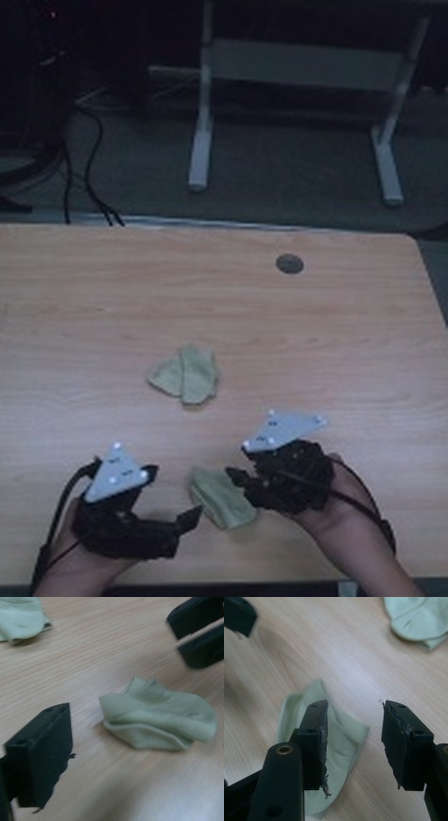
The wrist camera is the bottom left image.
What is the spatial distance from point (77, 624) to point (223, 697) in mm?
186

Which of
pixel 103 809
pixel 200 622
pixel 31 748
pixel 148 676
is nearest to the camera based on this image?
pixel 31 748

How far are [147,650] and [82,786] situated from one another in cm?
16.7

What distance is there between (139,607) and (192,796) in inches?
10.27

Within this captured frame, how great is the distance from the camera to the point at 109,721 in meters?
0.16

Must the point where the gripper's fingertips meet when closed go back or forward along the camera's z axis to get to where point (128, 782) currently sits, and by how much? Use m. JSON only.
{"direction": "forward", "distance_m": 0.032}

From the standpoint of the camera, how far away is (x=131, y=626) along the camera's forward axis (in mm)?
259

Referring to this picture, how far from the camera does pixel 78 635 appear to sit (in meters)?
0.23

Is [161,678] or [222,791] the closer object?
[222,791]

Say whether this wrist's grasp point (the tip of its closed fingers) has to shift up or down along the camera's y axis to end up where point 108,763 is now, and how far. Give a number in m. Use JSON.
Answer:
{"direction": "down", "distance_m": 0.032}

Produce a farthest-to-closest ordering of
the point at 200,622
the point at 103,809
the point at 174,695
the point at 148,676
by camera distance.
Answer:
the point at 148,676, the point at 174,695, the point at 200,622, the point at 103,809

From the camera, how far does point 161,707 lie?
0.17 meters

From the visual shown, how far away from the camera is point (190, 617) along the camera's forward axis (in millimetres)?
149

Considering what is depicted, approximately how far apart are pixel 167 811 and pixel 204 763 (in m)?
0.05

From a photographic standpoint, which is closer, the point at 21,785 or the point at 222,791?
the point at 21,785

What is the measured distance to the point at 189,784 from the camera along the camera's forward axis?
0.492 feet

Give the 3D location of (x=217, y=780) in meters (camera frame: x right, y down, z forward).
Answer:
(0.085, 0.058, 0.155)

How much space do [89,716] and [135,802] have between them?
0.07m

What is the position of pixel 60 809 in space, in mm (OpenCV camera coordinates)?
(-32, 62, 128)

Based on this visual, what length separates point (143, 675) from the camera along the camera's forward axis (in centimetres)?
20.9

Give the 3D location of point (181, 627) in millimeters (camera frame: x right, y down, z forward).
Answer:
(55, -65, 156)

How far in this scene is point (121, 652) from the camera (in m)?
0.23

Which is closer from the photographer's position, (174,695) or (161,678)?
(174,695)

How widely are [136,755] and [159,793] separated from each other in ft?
0.10

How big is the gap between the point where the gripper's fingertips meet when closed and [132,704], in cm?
4.9

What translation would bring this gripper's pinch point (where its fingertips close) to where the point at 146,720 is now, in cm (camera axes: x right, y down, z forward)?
(0.6, 0.1, 4.4)

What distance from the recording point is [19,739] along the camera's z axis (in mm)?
70
